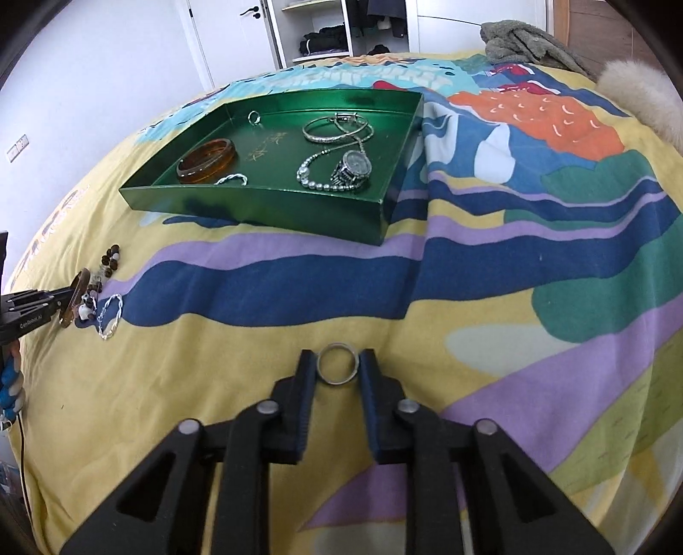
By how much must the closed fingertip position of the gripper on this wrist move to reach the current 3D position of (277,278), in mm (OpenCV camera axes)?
(-35, -41, 17)

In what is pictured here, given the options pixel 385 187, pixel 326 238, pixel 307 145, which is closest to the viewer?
pixel 385 187

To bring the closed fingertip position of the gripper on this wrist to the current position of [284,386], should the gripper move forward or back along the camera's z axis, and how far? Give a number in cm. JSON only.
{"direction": "back", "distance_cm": 3.7}

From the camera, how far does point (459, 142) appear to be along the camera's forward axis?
184mm

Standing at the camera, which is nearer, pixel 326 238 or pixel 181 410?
pixel 181 410

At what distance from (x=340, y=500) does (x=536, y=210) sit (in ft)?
0.637

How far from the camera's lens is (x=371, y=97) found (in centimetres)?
25.3

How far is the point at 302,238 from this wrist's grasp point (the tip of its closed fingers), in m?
0.077

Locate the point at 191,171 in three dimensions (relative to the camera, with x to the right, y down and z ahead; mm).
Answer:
(-151, -120, 221)

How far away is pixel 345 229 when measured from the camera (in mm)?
147

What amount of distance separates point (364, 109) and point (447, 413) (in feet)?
1.058

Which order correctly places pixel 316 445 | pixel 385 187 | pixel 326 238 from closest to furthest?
pixel 316 445 → pixel 385 187 → pixel 326 238

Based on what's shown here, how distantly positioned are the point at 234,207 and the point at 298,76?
1.795 ft

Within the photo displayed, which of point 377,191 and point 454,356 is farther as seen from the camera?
point 377,191

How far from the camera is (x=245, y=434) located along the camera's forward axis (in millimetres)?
63

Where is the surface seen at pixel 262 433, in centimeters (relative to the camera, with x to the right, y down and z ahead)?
(-2.2, 4.3, 6.6)

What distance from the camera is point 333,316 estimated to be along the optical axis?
0.130 metres

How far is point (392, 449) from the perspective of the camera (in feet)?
0.211

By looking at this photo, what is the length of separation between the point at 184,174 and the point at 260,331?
0.680 ft

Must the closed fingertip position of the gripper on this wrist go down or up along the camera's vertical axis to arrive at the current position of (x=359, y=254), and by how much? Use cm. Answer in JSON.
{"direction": "up", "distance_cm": 5.5}

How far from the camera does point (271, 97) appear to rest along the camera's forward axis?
289mm

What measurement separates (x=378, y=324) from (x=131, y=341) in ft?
0.528

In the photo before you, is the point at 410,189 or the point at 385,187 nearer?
the point at 385,187

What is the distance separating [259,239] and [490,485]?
0.171 meters

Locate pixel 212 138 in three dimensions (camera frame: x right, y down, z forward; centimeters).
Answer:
(-17.9, -21.2, 30.0)

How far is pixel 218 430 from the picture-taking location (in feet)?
0.227

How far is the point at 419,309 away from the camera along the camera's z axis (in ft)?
0.383
